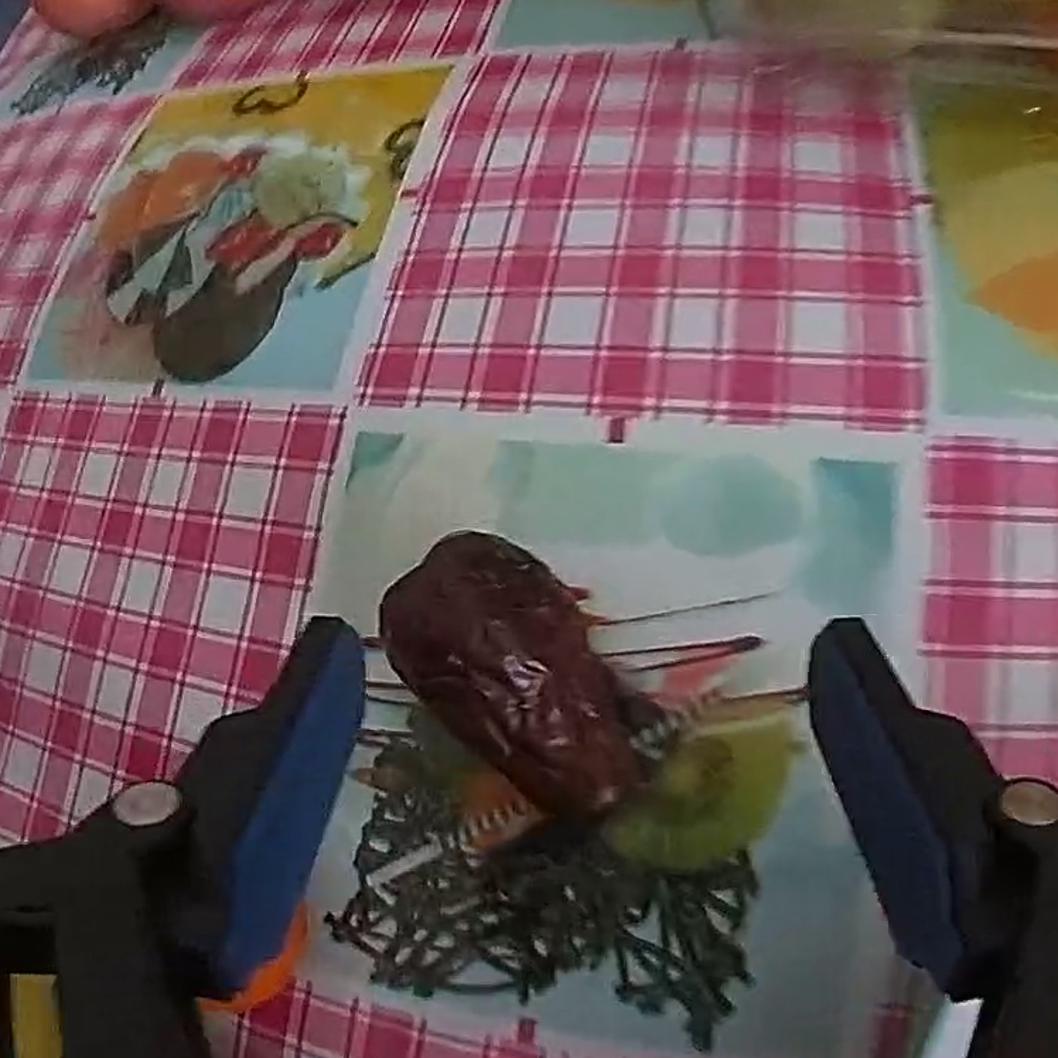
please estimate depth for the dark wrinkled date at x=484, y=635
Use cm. approximately 13.6 centimetres
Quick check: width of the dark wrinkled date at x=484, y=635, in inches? approximately 1.2 inches
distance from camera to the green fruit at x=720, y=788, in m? approximately 0.144 metres
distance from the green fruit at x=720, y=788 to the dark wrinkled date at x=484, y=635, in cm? approximately 5.2 centimetres
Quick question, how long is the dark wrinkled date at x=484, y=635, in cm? approximately 5.2 centimetres
